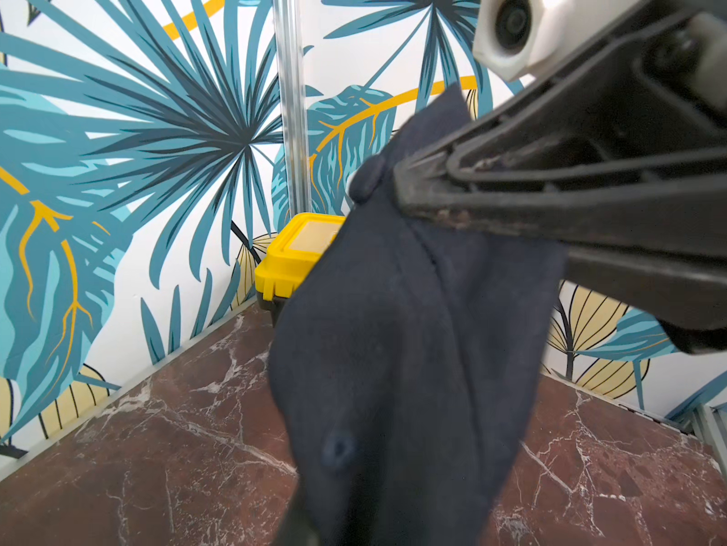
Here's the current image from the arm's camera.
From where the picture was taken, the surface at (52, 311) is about 36cm away.
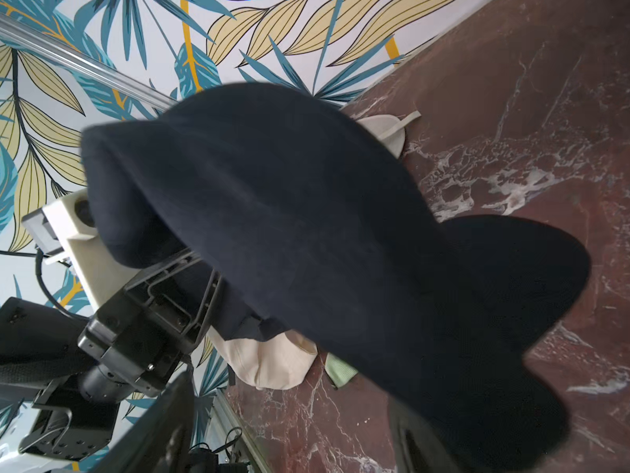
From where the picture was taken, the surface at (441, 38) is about 43cm away.
